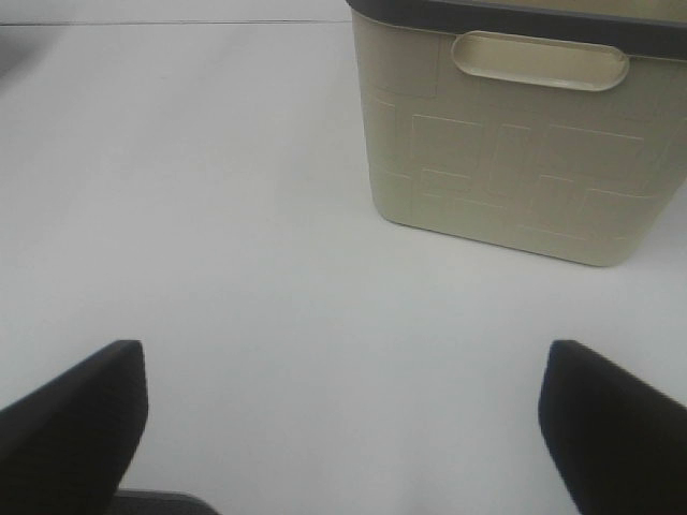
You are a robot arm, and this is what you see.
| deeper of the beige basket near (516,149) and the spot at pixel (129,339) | The spot at pixel (129,339) |
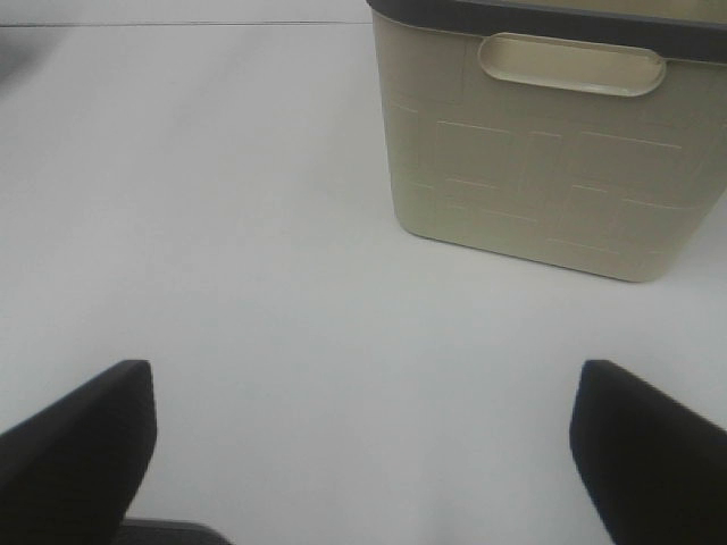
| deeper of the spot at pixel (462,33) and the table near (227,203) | The table near (227,203) |
